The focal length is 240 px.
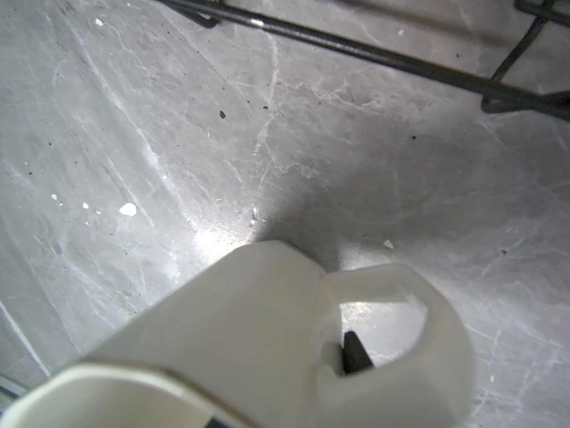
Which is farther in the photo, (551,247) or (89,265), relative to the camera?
(89,265)

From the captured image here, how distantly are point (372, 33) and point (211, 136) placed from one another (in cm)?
10.5

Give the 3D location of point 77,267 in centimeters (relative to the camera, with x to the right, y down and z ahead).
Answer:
(-15.9, 3.8, 20.1)

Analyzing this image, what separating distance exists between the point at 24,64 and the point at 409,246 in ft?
0.901

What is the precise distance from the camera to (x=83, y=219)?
0.190m

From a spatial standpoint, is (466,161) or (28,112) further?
(28,112)

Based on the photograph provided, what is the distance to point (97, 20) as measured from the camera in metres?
0.156

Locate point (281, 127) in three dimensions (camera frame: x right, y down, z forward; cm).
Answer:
(-0.1, -4.7, 14.0)

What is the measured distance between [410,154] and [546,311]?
0.112 metres

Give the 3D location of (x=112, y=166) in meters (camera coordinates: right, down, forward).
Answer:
(-0.117, -0.031, 0.175)

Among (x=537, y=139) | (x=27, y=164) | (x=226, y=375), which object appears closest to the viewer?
(x=226, y=375)

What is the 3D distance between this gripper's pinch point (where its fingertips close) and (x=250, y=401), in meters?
0.052

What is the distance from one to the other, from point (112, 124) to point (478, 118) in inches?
8.66

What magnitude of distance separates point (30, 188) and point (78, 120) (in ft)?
0.226

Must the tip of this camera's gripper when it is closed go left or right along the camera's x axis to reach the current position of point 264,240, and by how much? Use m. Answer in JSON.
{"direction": "left", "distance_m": 0.020}

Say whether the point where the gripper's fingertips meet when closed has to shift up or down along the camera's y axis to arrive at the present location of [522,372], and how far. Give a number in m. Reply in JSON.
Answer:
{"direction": "down", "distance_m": 0.041}

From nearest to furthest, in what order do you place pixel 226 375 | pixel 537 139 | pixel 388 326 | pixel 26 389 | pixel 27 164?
pixel 226 375 → pixel 537 139 → pixel 388 326 → pixel 27 164 → pixel 26 389

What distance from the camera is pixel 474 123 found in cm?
11.4

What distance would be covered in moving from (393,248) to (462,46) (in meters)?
0.103

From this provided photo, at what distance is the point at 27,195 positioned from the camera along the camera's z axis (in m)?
0.199

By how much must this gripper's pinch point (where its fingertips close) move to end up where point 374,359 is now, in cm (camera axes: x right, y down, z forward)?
(5.1, 4.1, 5.9)

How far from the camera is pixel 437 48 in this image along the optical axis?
112 mm

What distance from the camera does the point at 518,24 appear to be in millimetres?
101

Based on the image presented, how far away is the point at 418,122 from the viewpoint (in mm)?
121

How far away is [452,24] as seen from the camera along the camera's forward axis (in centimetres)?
10.8

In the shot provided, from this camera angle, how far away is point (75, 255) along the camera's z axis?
0.654ft
